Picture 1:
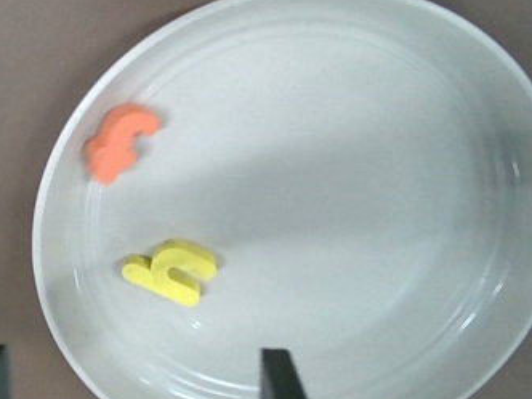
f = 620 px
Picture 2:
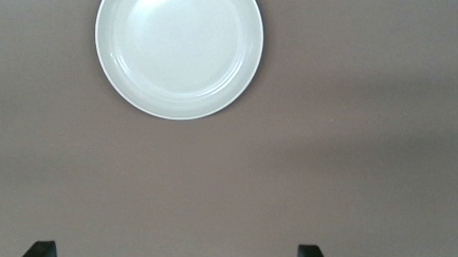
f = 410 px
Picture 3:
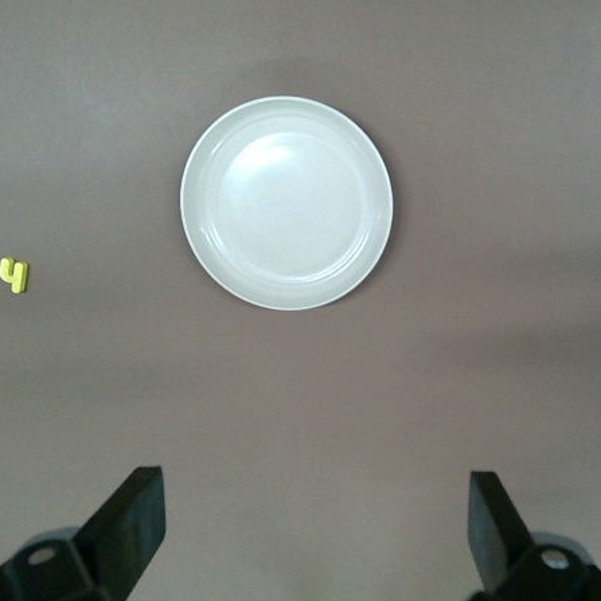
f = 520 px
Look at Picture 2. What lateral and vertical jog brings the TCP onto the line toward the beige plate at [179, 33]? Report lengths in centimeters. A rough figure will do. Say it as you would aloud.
left by two centimetres, then up by eleven centimetres
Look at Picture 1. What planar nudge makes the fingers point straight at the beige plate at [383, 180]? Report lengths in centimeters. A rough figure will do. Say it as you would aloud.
right by nine centimetres, then up by four centimetres
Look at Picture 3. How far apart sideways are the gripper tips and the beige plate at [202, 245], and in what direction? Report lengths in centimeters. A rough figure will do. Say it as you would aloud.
left by thirteen centimetres
